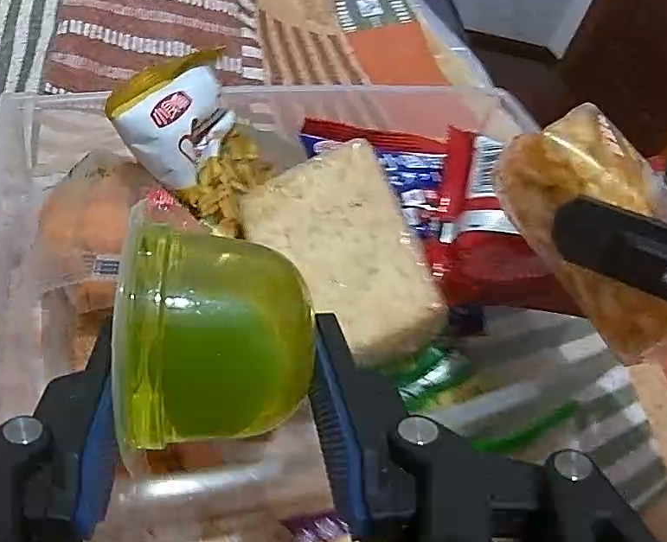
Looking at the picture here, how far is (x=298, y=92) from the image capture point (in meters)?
0.22

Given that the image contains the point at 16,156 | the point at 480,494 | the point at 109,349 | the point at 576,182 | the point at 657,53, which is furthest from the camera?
the point at 657,53

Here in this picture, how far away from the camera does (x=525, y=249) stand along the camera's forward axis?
0.19 meters

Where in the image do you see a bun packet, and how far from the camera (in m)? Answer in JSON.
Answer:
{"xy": [85, 241], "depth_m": 0.151}

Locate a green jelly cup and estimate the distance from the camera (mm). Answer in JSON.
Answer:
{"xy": [211, 335], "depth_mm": 97}

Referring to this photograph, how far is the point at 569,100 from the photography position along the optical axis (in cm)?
198.7

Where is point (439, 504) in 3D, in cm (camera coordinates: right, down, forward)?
(1.6, 3.2, 6.8)

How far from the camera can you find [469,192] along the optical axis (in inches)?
8.46

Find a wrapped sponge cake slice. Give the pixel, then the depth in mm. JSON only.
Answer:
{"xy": [345, 250], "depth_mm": 180}

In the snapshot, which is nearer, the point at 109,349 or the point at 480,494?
the point at 480,494

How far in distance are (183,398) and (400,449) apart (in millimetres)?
43

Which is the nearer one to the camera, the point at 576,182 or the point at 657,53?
the point at 576,182

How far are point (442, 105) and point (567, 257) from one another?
14.3 cm

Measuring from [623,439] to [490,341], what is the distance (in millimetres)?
98

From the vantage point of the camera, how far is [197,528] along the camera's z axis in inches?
6.60

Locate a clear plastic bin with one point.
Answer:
[13, 191]

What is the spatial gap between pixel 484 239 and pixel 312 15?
1.512 feet

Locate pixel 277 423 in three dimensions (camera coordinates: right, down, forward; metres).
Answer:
(-0.011, 0.033, 0.110)

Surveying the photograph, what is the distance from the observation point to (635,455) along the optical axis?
0.24 metres

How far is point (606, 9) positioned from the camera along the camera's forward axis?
178.3 centimetres

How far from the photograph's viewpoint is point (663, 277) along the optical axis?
0.371 feet
